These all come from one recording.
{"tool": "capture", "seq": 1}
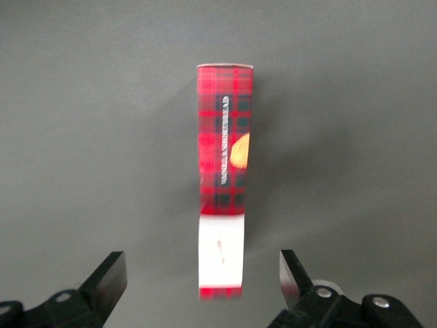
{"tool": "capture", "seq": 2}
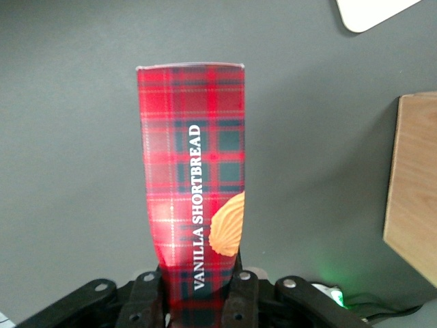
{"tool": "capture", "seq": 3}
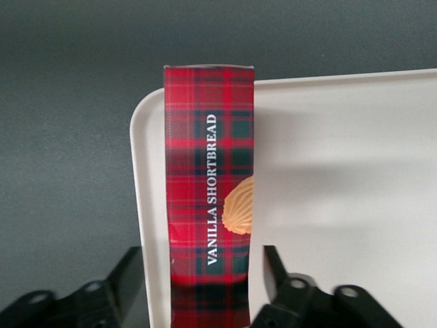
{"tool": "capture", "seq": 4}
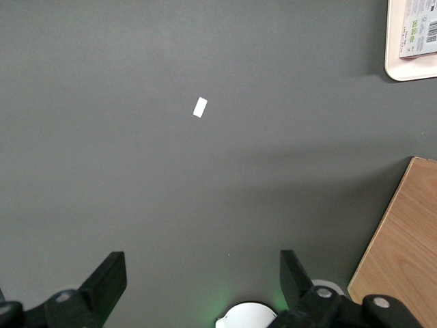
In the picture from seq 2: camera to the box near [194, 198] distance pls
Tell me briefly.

10 centimeters from the camera.

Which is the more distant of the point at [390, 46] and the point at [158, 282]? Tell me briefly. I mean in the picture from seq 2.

The point at [390, 46].

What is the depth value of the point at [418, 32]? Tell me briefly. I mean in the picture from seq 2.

Approximately 50 centimeters.

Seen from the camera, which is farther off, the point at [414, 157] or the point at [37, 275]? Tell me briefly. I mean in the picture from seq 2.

I think the point at [37, 275].

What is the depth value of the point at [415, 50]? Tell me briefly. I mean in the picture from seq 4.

About 45 centimeters from the camera.

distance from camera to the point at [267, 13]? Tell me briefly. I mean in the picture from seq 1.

26 centimeters, roughly.

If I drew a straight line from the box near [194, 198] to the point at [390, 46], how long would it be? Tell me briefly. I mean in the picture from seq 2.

roughly 57 centimeters

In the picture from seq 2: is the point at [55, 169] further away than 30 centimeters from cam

Yes.

